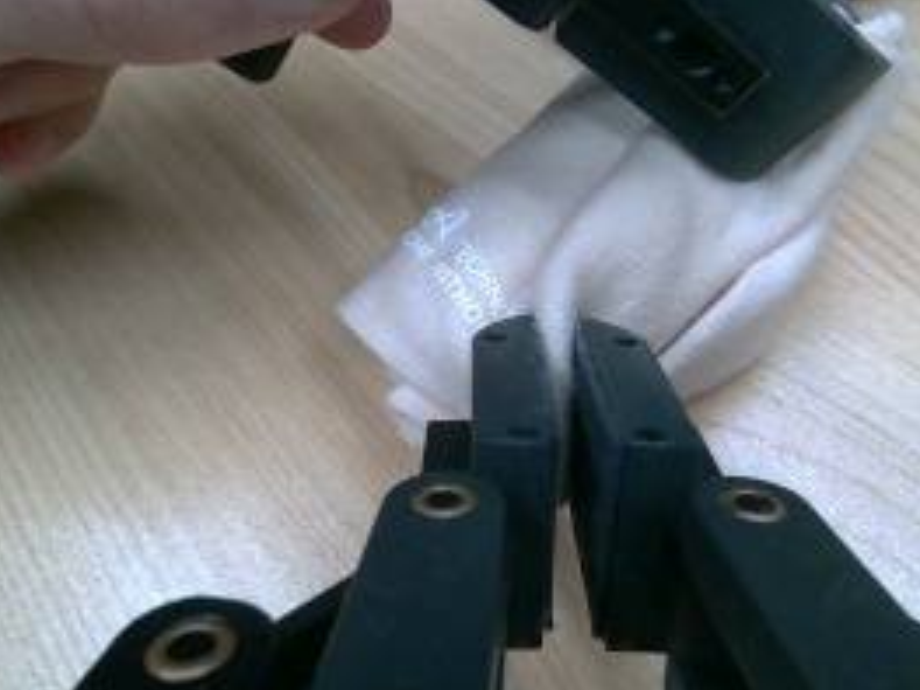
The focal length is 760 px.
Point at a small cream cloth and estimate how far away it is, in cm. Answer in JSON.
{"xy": [592, 225], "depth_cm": 9.3}
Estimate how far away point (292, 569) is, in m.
0.116
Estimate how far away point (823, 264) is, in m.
0.134
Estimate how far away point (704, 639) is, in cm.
6.8
